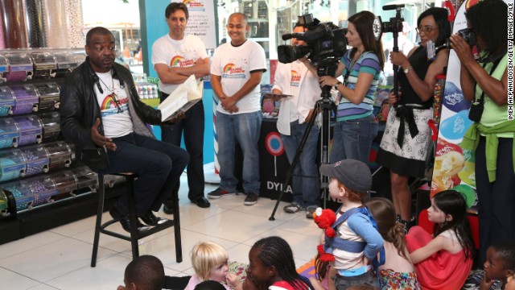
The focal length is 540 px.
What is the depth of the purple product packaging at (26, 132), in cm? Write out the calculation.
Edge pixels: (29, 115), (29, 144)
Actual size ≈ 22.7 cm
Size in pixels = 144 - 115 = 29 px
Distance = focal length * actual size / size in pixels = 540 * 22.7 / 29 = 422.7 cm
